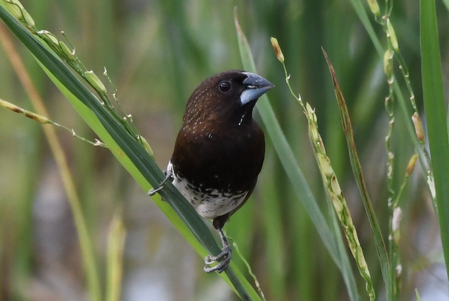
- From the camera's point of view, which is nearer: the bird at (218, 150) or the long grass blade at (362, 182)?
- I'd say the long grass blade.
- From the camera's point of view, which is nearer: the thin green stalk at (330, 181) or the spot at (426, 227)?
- I'd say the thin green stalk at (330, 181).
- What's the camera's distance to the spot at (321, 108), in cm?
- Close to 48.4 cm.
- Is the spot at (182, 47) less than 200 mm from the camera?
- no
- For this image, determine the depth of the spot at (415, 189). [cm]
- The depth is 50.0 cm.
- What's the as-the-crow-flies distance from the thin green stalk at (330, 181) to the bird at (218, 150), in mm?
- Straight line: 120 mm.
